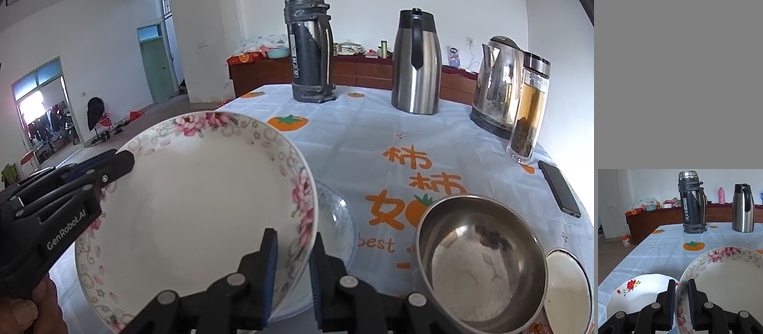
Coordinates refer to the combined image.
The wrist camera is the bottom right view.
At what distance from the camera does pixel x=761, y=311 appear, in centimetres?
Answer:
12cm
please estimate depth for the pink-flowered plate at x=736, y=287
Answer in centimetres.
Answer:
15cm
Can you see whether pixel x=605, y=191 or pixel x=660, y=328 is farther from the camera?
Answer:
pixel x=605, y=191
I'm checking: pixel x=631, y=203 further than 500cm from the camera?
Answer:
no
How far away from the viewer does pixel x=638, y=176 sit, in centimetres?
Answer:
239cm
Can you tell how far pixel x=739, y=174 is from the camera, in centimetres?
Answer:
188cm
